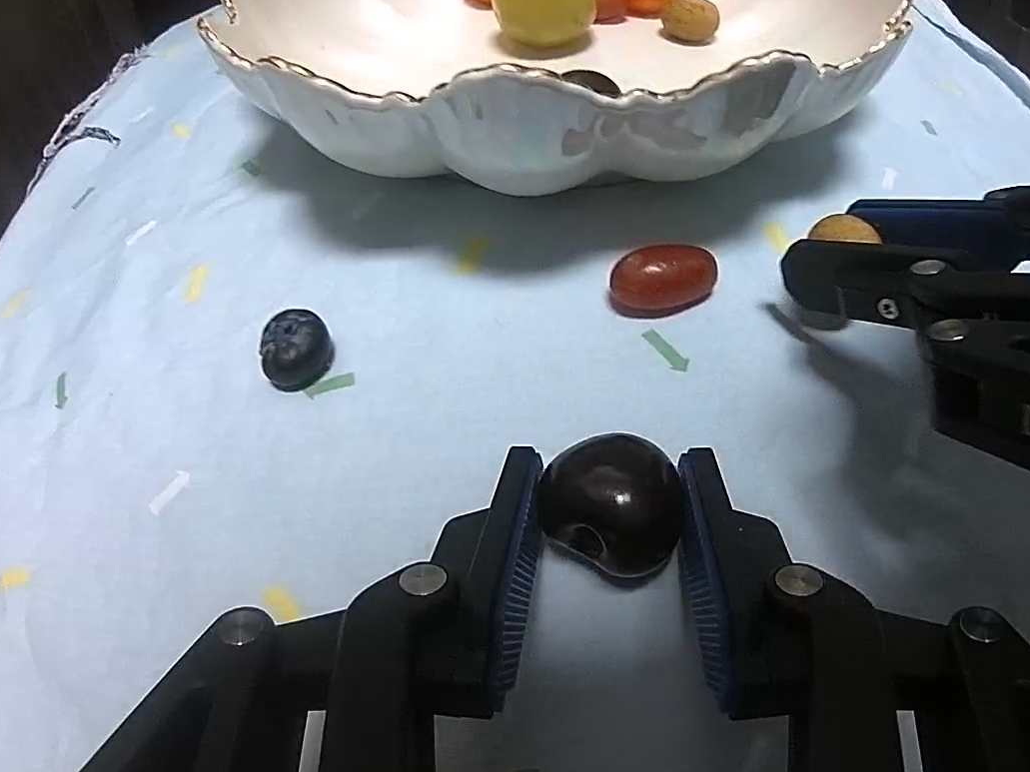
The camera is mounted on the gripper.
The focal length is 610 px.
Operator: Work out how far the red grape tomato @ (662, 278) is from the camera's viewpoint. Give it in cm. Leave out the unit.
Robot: 16.3
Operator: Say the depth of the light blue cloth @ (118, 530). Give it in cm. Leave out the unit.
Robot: 11.2
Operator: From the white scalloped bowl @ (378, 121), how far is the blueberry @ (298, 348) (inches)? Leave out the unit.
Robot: 2.4
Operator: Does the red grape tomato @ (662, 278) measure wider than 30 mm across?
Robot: no
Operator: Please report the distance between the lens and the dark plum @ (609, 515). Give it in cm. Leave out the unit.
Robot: 10.2
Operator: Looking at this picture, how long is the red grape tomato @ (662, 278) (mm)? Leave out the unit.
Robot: 30
